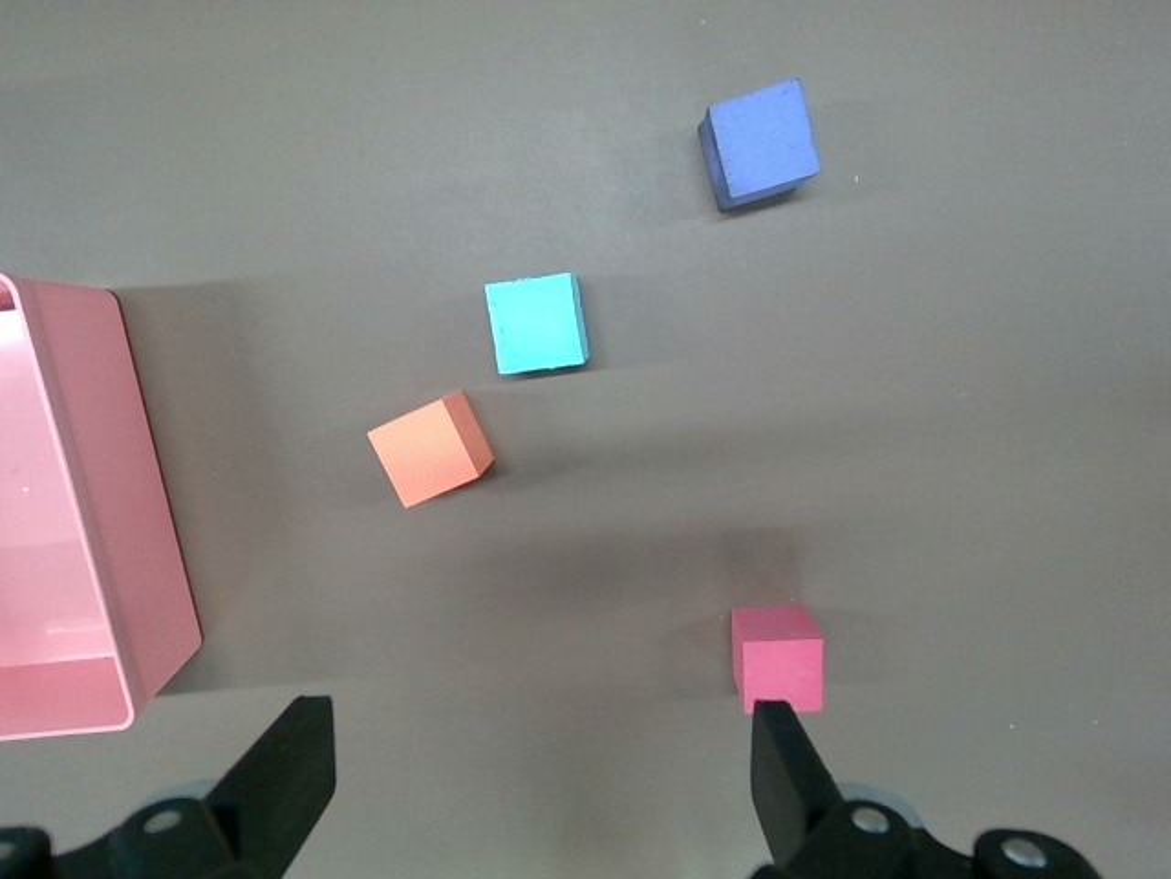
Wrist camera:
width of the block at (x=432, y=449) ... 0.075 m
